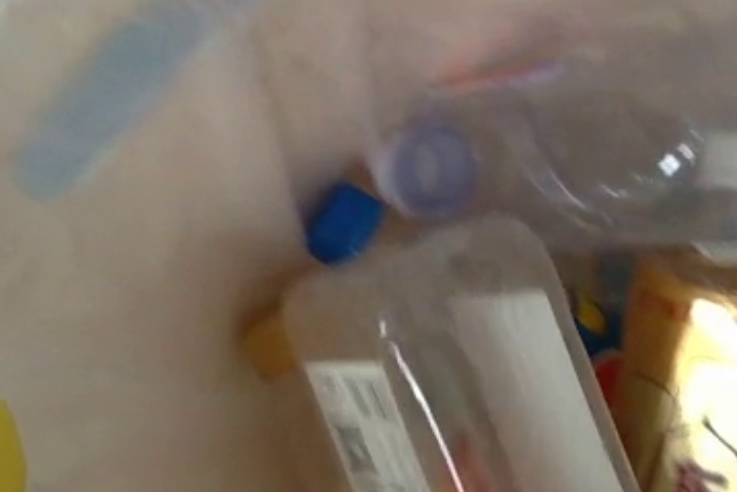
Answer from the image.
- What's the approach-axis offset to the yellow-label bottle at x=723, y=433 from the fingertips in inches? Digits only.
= 4.0
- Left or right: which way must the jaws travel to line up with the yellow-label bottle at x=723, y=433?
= right
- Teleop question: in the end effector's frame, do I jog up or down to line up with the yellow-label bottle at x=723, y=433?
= down
